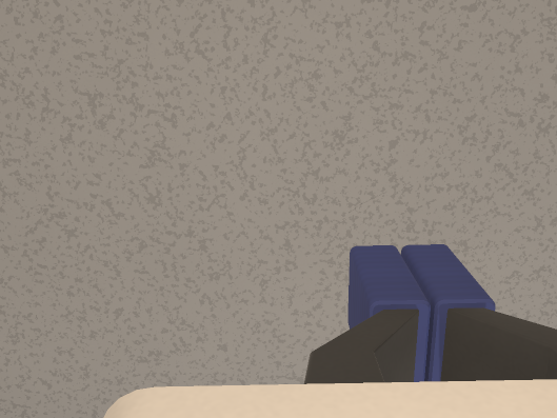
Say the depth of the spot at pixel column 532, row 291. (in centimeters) 24.5 cm.
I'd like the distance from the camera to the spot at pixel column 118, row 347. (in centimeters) 25.0 cm.
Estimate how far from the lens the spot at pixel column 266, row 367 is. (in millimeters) 255 mm.
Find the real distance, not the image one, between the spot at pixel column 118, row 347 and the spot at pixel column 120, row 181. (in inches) 3.3 in.
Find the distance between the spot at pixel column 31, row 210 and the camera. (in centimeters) 22.8 cm.
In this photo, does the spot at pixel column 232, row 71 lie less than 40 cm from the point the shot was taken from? Yes.
